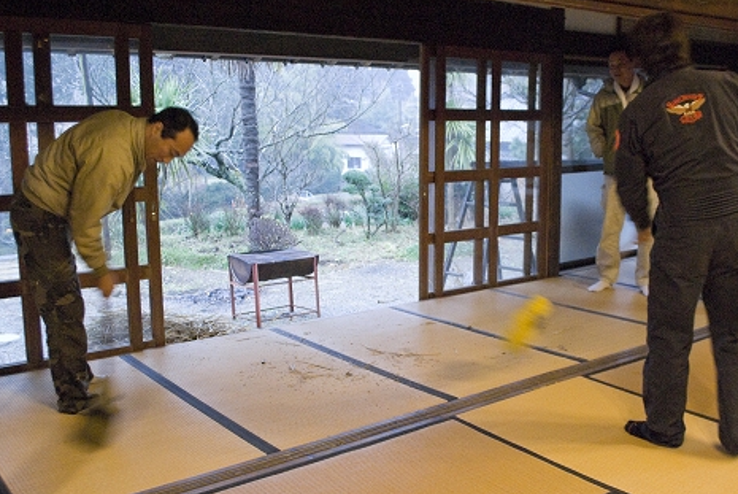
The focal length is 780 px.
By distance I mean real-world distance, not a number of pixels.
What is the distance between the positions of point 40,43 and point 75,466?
2.05 m

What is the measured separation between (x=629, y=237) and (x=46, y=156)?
4.96 metres

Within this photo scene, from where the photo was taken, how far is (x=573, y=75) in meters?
6.31

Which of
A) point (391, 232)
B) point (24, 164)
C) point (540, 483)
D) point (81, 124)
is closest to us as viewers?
point (540, 483)

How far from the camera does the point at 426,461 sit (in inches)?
109

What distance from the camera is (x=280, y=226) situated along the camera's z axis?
41.4ft

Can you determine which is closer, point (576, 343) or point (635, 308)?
point (576, 343)

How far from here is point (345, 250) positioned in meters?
13.5

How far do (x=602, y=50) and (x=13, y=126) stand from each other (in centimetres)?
447

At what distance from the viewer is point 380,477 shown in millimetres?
2660

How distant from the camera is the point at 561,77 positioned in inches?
231

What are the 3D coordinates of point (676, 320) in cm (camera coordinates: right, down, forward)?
(108, 26, 269)

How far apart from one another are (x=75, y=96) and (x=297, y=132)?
9.35 metres

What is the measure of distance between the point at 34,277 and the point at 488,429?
6.33 feet

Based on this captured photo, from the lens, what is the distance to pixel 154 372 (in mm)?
3805

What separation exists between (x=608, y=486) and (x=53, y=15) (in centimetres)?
320

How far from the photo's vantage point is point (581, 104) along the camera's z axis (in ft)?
21.2

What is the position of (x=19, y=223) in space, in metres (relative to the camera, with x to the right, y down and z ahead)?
(-1.40, -0.10, 3.20)

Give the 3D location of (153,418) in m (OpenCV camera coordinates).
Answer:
(-0.88, 0.70, 3.22)

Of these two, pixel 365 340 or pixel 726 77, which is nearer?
pixel 726 77

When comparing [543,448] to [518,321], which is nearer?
[543,448]

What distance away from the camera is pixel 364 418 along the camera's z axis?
318 cm

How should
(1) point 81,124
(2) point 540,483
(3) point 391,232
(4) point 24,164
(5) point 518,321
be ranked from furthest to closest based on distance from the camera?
(3) point 391,232 → (5) point 518,321 → (4) point 24,164 → (1) point 81,124 → (2) point 540,483
